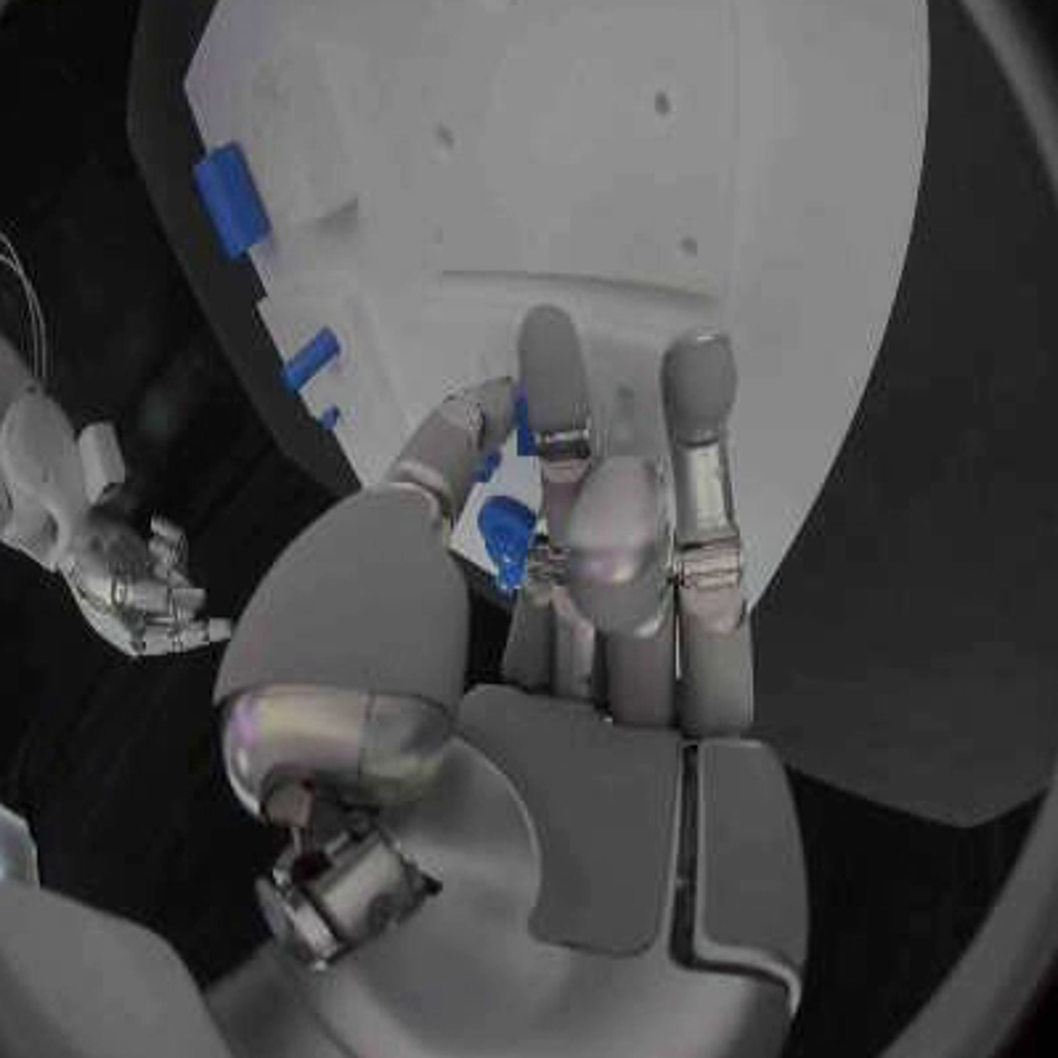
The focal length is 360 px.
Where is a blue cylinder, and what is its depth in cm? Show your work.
Pixel: (324, 348)
Edges: (285, 382), (336, 335)
Span in the image = √((336 - 285)² + (382 - 335)²) = 69 px
Actual span ≈ 3.8 cm
Distance = focal length · actual span / span in the image = 360 · 3.8 / 69 = 19.8 cm
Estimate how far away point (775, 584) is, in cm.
14.0
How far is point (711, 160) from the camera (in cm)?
6.6
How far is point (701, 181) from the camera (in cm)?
7.0
